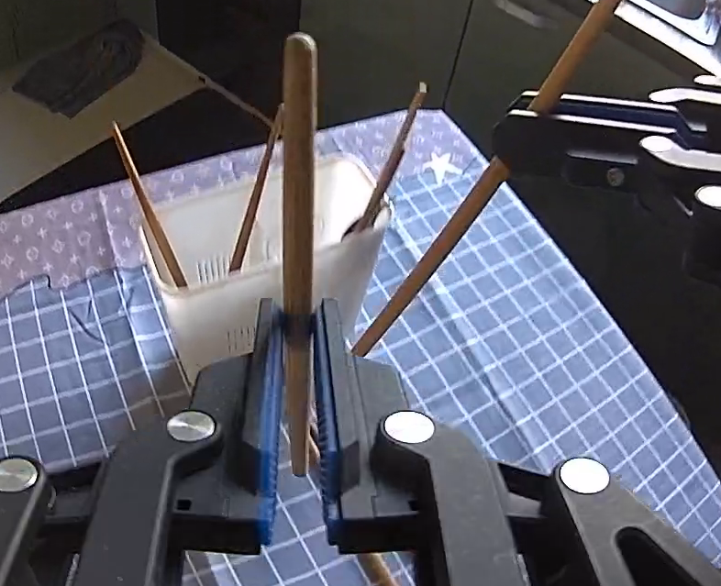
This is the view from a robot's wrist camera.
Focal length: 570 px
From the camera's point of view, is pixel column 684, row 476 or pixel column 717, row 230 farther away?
pixel column 684, row 476

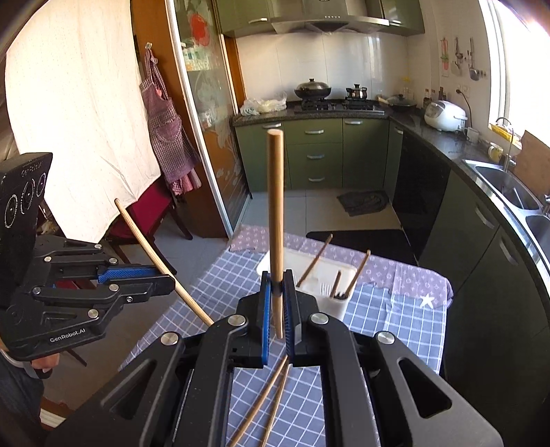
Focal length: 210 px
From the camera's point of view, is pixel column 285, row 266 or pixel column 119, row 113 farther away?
pixel column 119, row 113

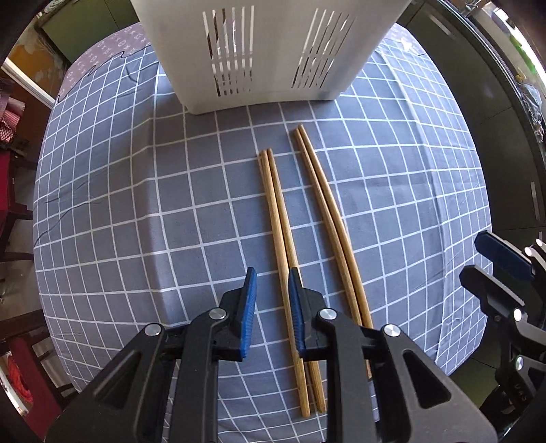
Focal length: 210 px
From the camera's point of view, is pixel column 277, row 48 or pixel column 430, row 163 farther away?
pixel column 430, row 163

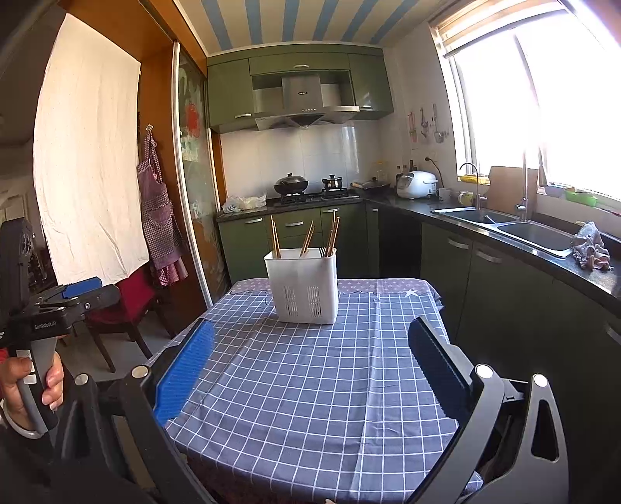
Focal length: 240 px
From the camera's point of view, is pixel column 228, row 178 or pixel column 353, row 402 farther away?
pixel column 228, row 178

